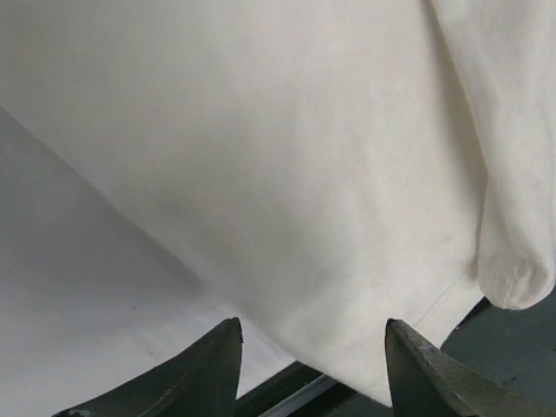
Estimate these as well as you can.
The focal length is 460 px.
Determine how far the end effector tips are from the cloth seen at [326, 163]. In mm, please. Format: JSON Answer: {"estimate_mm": 52}
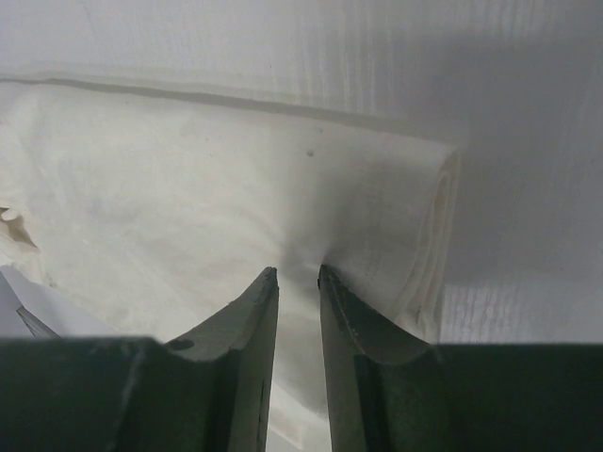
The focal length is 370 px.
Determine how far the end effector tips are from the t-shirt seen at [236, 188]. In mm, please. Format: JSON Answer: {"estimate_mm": 44}
